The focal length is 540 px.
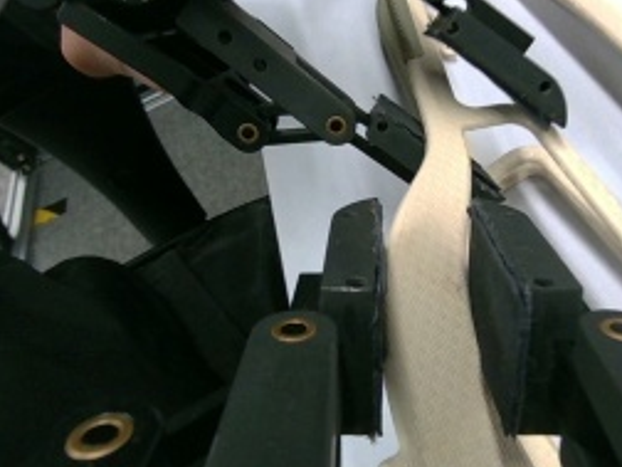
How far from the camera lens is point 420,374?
82 mm

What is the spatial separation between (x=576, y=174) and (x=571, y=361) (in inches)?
4.24

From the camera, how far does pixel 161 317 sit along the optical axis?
295 millimetres

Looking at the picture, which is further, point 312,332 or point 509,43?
point 509,43

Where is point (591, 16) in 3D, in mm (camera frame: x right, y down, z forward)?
(107, -83, 190)

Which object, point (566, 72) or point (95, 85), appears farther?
point (95, 85)

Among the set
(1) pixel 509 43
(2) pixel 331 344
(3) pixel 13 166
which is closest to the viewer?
(2) pixel 331 344

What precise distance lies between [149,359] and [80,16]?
0.524 ft

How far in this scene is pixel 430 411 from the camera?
0.079 m

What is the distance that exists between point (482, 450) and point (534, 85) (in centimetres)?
9.0

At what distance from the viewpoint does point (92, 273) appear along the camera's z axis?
1.004 feet

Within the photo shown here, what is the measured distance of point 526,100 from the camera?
13.1 centimetres

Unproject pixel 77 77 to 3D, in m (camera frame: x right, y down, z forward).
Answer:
(-0.151, -0.103, 0.370)

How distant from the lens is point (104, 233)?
1.206 metres

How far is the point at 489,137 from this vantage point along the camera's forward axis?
190 millimetres

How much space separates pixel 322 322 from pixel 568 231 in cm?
11.9

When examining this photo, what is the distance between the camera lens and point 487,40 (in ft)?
0.416

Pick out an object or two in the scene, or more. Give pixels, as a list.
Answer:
- top cream hanger (438, 287)
